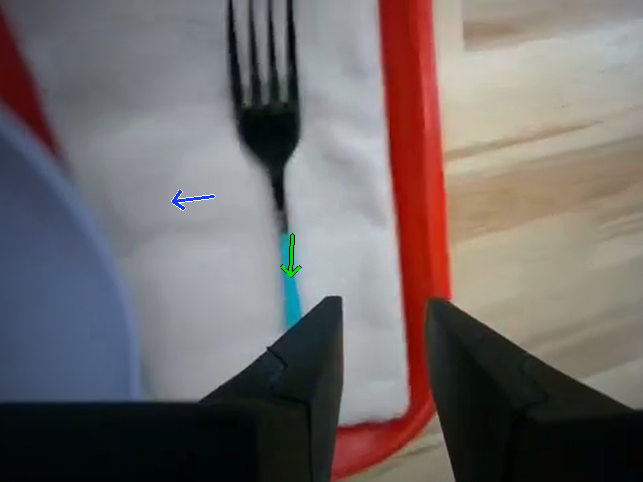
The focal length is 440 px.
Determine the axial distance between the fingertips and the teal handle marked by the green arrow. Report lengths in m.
0.086

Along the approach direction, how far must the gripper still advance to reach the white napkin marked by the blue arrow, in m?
0.072

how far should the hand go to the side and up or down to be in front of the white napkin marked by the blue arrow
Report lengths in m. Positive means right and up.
(-0.081, +0.012)

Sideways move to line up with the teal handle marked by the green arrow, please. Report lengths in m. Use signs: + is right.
-0.038

